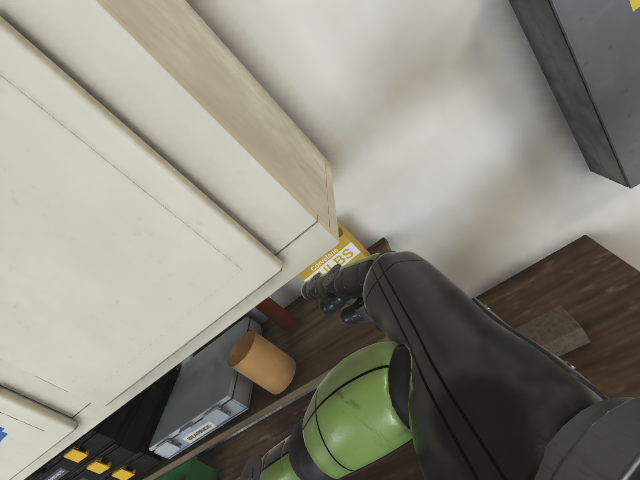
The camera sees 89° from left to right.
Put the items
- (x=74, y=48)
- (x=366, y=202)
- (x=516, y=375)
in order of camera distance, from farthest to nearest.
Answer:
(x=366, y=202) → (x=74, y=48) → (x=516, y=375)

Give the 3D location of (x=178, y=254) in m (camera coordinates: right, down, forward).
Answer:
(-0.159, 0.016, 0.363)

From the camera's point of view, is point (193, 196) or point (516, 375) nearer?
point (516, 375)

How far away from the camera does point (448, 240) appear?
0.752 meters

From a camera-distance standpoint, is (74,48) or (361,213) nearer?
(74,48)

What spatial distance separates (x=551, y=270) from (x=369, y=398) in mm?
832

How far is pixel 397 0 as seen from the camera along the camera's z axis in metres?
0.524

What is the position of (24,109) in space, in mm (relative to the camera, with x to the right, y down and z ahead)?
(-261, -115, 286)

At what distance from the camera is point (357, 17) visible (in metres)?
0.535

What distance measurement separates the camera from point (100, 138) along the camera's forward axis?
0.300 meters

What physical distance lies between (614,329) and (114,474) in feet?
3.604

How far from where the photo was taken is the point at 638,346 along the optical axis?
1.791ft

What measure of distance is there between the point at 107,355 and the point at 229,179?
0.315 meters

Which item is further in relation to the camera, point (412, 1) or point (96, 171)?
point (412, 1)

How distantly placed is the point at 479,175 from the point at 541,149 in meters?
0.123

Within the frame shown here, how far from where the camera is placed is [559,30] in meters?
0.467

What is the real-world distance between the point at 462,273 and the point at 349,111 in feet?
1.572

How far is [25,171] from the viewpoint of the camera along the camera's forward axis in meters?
0.314

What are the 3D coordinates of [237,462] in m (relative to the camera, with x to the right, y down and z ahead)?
(-0.265, 0.715, 1.041)

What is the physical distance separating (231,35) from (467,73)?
417mm

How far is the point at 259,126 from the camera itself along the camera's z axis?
1.363 feet

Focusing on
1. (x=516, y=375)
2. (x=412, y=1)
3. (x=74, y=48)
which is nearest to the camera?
(x=516, y=375)

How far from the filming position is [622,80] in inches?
19.37
